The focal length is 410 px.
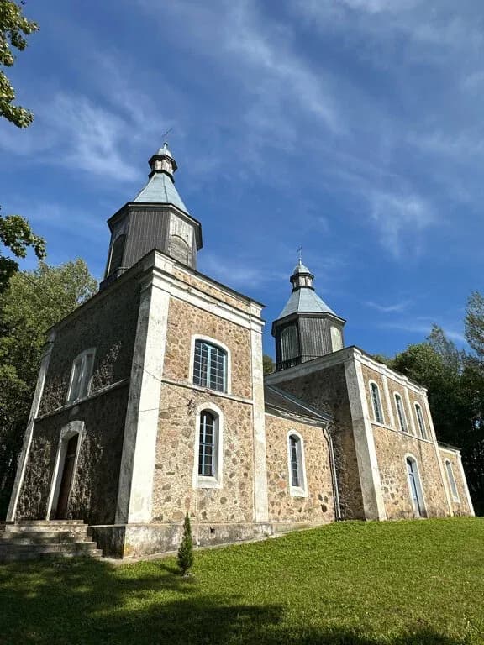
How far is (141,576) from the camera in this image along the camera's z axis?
6.86 meters

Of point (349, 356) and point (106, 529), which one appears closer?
point (106, 529)

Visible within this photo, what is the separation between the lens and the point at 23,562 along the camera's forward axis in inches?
296

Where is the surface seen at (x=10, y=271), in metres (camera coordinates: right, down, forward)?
(-5.27, -1.16, 9.28)

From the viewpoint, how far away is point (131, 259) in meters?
13.6

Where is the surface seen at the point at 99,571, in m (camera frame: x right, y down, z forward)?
(-2.49, 4.35, 7.12)

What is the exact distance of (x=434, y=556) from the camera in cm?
824

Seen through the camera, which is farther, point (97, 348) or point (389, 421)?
point (389, 421)

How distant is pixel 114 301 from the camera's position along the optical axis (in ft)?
42.0

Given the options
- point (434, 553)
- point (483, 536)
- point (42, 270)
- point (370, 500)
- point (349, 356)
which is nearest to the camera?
point (434, 553)

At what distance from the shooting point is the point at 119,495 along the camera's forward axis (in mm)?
9016

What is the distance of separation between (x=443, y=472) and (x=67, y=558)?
62.4 ft

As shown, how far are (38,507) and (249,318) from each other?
28.1ft

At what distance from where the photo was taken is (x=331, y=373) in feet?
58.8

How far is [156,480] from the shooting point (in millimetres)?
9297

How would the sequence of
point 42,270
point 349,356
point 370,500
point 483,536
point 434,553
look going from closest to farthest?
1. point 434,553
2. point 483,536
3. point 370,500
4. point 349,356
5. point 42,270

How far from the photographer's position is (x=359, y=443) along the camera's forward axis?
15.6 m

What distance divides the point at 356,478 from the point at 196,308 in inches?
351

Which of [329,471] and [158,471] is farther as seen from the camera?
[329,471]

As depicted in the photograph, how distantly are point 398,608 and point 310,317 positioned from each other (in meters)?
17.8

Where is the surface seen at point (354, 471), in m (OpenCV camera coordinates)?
(4.22, 5.61, 15.34)

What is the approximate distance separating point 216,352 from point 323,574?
22.0ft

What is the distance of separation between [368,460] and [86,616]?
12325 millimetres
